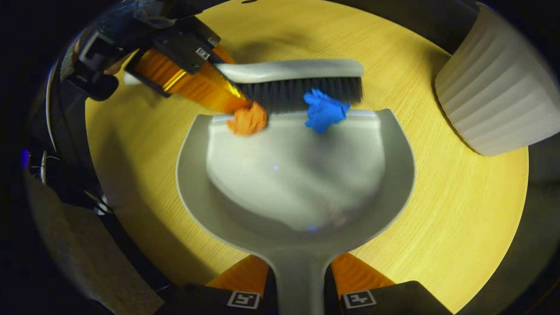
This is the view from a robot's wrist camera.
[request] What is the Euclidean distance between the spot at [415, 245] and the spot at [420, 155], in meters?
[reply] Somewhere around 0.140 meters.
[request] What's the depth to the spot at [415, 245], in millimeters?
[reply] 165 millimeters.
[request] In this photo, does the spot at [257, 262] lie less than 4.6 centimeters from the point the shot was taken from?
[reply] no
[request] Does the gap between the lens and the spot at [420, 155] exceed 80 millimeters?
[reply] yes
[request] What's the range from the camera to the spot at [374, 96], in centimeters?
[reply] 23.2 centimeters or so.
